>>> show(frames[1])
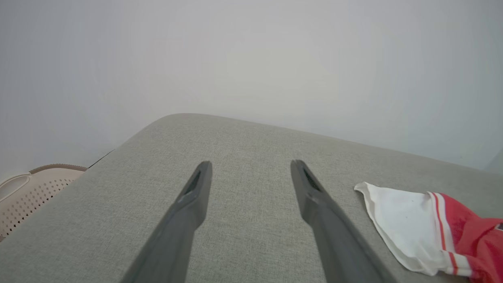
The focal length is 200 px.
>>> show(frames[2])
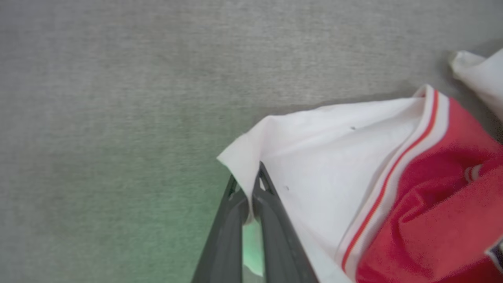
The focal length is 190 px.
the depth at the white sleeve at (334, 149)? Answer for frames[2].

That's 0.116 metres.

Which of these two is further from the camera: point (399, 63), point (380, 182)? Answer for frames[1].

Point (399, 63), it's more distant.

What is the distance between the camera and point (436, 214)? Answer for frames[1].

Around 0.269 metres.

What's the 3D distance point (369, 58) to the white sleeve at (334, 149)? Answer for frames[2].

It comes to 0.066 metres.

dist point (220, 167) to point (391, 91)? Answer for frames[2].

It comes to 0.121 metres.

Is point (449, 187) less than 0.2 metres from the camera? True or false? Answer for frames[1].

false

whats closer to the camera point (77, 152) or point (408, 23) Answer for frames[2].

Point (77, 152), by the look of it.

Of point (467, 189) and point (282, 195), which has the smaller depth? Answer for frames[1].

It's point (282, 195).

